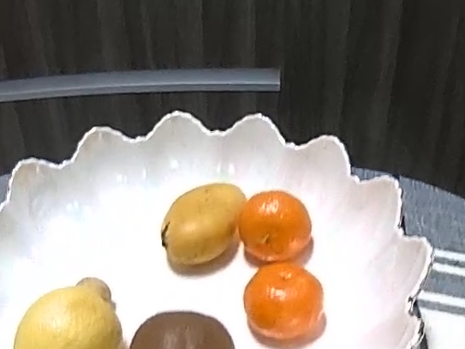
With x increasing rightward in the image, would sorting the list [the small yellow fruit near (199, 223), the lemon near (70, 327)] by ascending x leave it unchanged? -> No
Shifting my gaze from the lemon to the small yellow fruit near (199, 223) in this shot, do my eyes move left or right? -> Right
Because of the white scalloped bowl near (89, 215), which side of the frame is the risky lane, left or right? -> Left
